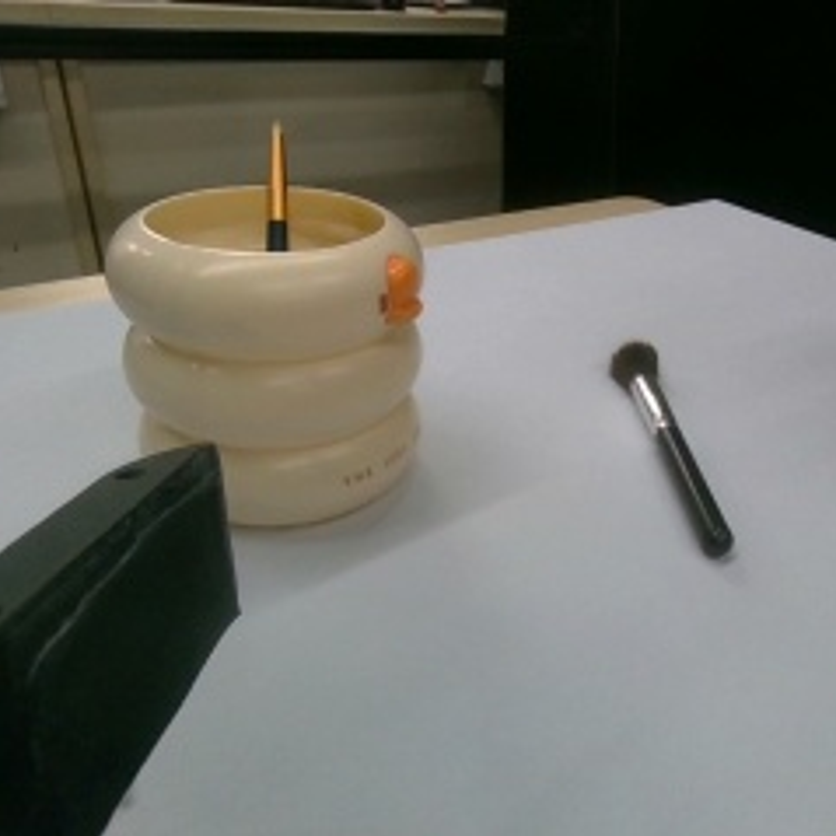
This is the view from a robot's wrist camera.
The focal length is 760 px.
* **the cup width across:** 9.7 centimetres
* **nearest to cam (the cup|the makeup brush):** the cup
